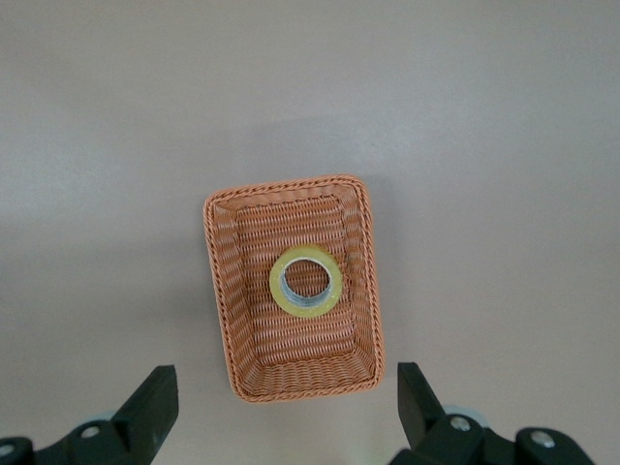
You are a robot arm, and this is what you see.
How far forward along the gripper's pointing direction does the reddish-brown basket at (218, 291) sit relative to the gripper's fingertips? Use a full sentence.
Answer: The along-axis distance from the fingertips to the reddish-brown basket at (218, 291) works out to 15.8 in.
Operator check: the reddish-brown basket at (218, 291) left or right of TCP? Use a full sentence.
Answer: With respect to the fingers, the reddish-brown basket at (218, 291) is located on the left.
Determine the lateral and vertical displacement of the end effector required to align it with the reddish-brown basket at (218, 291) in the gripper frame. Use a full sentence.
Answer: The alignment correction needed for the reddish-brown basket at (218, 291) in the gripper's frame is 5.0 in left and 2.9 in down.
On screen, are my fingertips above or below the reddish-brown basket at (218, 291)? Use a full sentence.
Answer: In the shot, the fingertips are below the reddish-brown basket at (218, 291).
